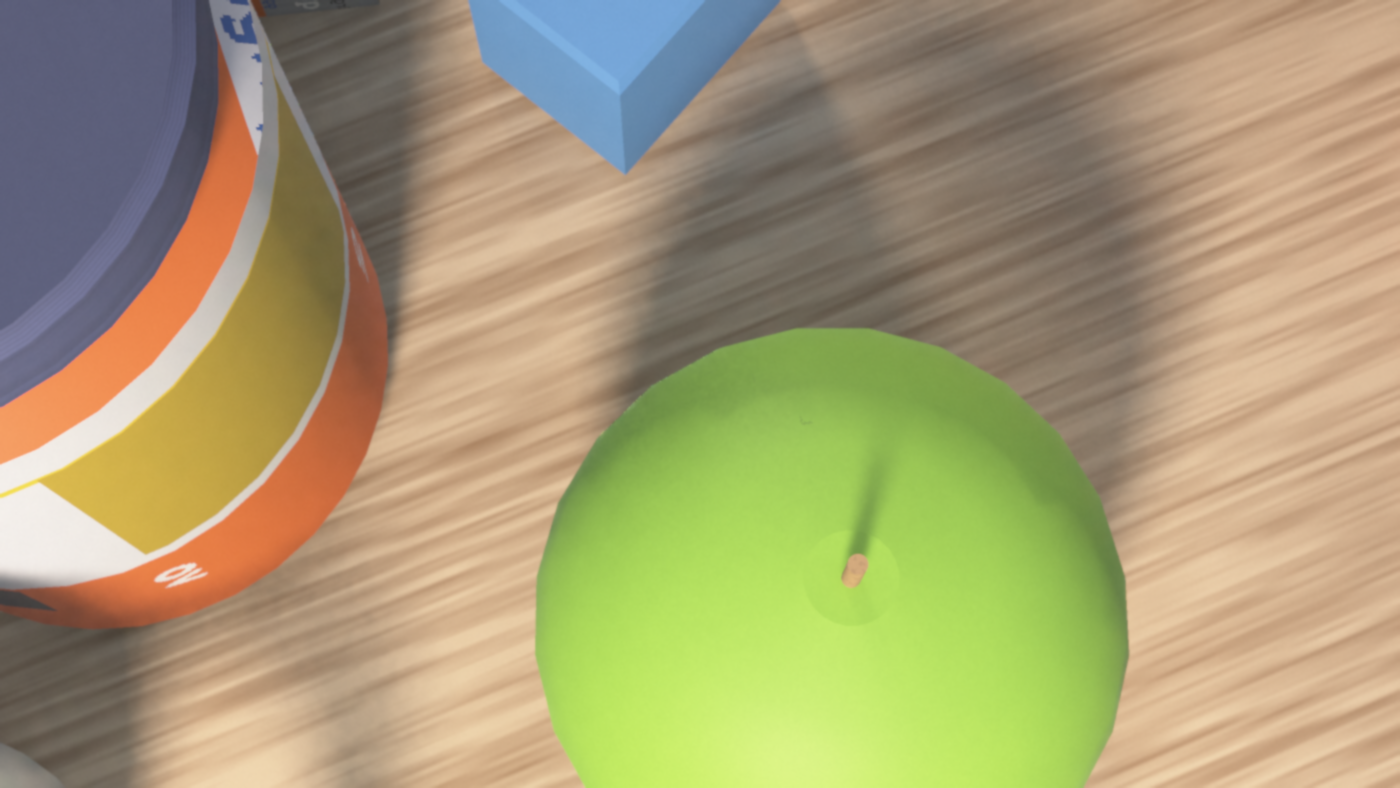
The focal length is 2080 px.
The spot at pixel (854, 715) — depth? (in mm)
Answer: Roughly 255 mm.
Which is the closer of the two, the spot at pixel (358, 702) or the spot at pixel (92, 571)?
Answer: The spot at pixel (92, 571) is nearer the lens.
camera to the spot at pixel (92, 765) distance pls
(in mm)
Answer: It's about 326 mm away.
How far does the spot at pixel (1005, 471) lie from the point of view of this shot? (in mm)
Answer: The depth is 267 mm.
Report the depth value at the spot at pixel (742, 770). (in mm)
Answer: About 259 mm.
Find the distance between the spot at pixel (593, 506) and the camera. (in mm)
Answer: Close to 275 mm.
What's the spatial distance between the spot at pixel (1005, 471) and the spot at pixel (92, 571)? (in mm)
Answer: About 123 mm apart.
